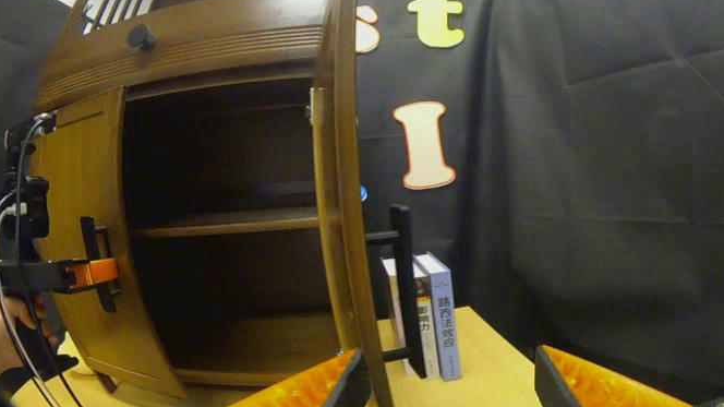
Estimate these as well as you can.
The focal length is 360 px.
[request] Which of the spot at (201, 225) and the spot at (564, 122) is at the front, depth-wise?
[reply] The spot at (201, 225)
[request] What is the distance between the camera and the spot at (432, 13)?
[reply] About 117.0 centimeters
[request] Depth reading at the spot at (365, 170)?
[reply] About 123.6 centimeters
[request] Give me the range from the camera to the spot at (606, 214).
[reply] About 63.4 centimeters
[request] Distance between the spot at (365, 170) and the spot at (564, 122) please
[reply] About 69.3 centimeters
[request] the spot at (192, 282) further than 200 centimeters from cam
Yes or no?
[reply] No
